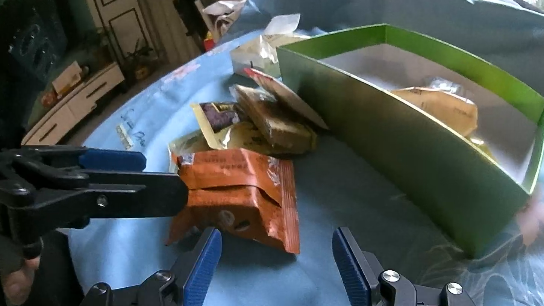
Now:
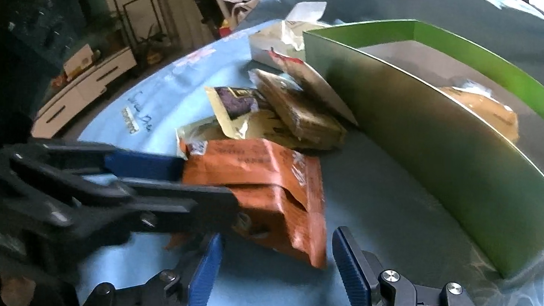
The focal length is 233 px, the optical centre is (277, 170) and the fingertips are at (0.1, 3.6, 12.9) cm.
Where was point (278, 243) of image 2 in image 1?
[257, 234]
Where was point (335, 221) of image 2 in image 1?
[308, 214]
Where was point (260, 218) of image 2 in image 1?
[240, 214]
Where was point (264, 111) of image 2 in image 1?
[244, 122]
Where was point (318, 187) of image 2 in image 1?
[291, 186]
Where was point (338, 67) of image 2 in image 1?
[309, 79]
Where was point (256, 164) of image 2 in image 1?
[235, 170]
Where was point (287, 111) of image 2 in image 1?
[261, 121]
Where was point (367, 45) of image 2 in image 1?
[339, 54]
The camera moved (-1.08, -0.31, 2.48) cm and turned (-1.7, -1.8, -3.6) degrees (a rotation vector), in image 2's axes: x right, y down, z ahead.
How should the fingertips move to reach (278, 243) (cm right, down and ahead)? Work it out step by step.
In image 1: (257, 234)
Lens distortion: small
Corrected for the turn = (257, 234) rotated by (1.7, 1.8, 3.6) degrees = (261, 225)
Parallax in y = 225 − 243 = -18 px
Pixels from centre = 225 − 170 = 55 px
Depth = (focal length × move down − pixels from centre × move ahead) / parallax = (233 × (-0.31) − 55 × 2.48) / (-18) = (-72.23 − 136.4) / (-18) = -208.63 / (-18) = 11.6 cm
Right of the camera ≈ 0.1 cm
Down from the camera ≈ 3.8 cm
From the fingertips = (right, down, depth) − fingertips = (0.1, 3.8, 11.6) − (0.1, 3.6, 12.9) = (0.0, 0.2, -1.3) cm
Is that point where the fingertips would close? yes
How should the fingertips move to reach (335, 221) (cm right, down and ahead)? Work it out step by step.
In image 1: (308, 214)
Lens distortion: too large to triangulate
Depth by eye ≈ 13.9 cm
Right of the camera ≈ 3.6 cm
Down from the camera ≈ 3.1 cm
From the fingertips = (right, down, depth) − fingertips = (3.6, 3.1, 13.9) − (0.1, 3.6, 12.9) = (3.5, -0.5, 1.0) cm
Is that point where the fingertips would close? maybe
